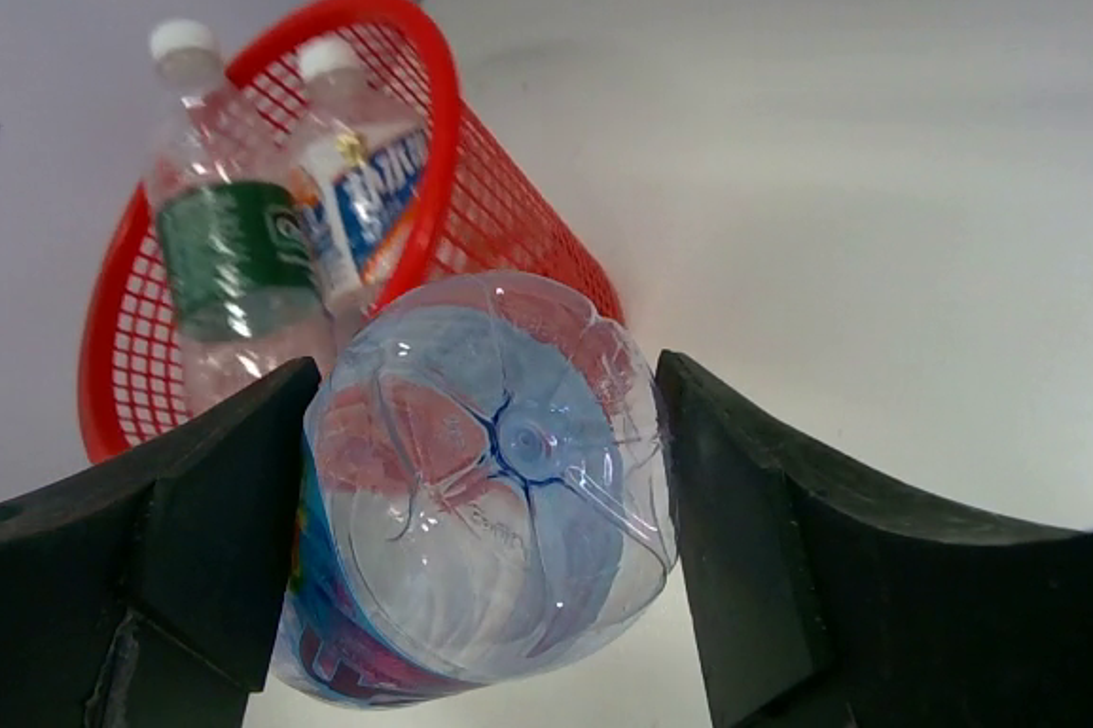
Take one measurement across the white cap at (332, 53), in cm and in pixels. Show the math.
Real size ≈ 2.8 cm
Edges: (298, 62), (354, 49)
Apparent size = sqrt((354 - 298)^2 + (62 - 49)^2) = 57 px
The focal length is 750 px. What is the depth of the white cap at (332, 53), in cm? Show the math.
Depth = focal length * real size / apparent size = 750 * 2.8 / 57 = 36.8 cm
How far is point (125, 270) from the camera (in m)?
0.40
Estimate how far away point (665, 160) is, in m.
0.48
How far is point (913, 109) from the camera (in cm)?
39.9
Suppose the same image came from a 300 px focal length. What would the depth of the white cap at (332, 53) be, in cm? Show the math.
Depth = focal length * real size / apparent size = 300 * 2.8 / 57 = 14.7 cm
